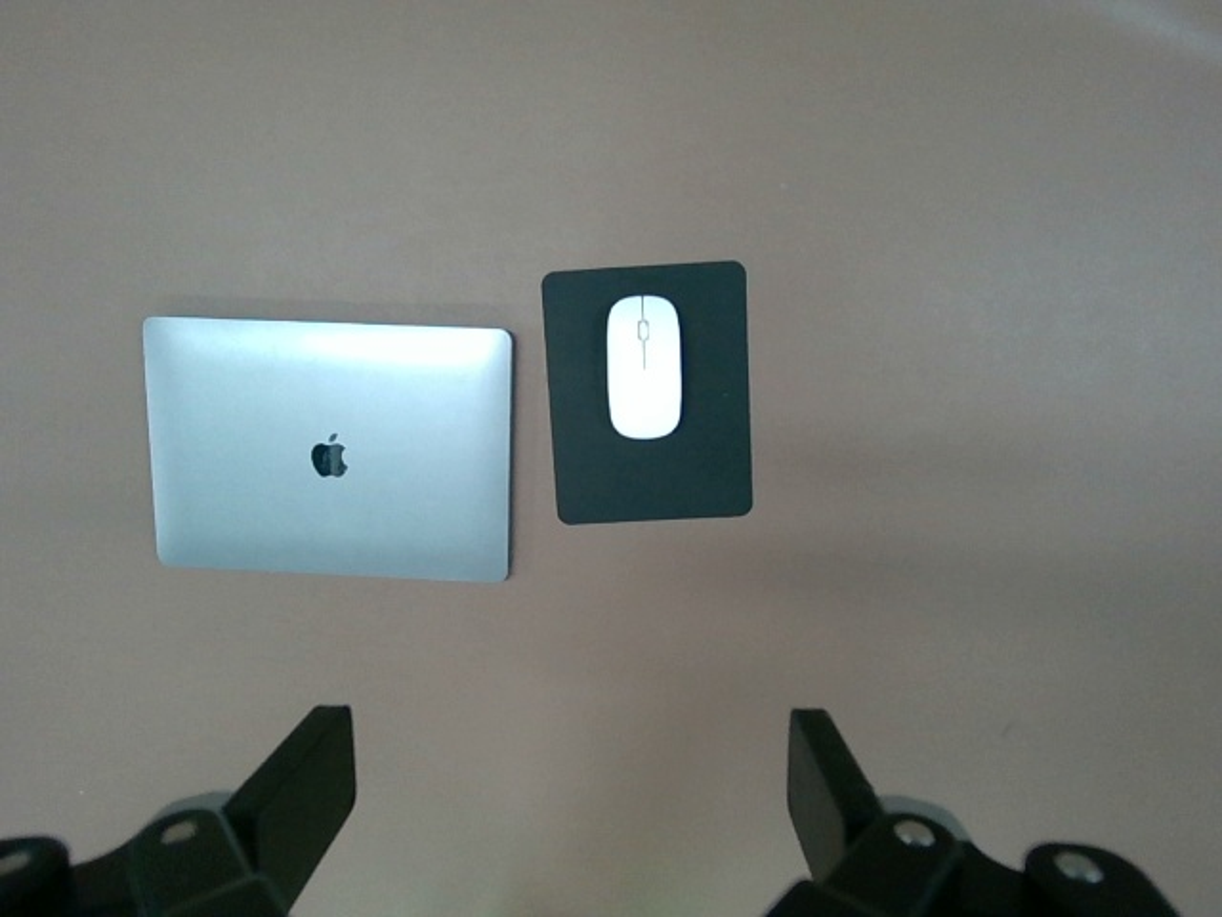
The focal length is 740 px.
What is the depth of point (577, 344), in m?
0.604
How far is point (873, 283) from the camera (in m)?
0.594
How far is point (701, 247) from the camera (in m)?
0.592
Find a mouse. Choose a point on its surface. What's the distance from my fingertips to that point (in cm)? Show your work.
Where the fingertips would meet: at (570, 746), depth ≈ 16.4 cm
Mouse: at (646, 367), depth ≈ 58.5 cm
Ahead = object depth - fingertip depth = 58.5 - 16.4 = 42.1 cm
Right of the fingertips ≈ 3.3 cm
Down from the fingertips ≈ -14.0 cm
Total distance = √(ahead² + right² + down²) = √(42.1² + 3.3² + (-14.0)²) = 44.5 cm
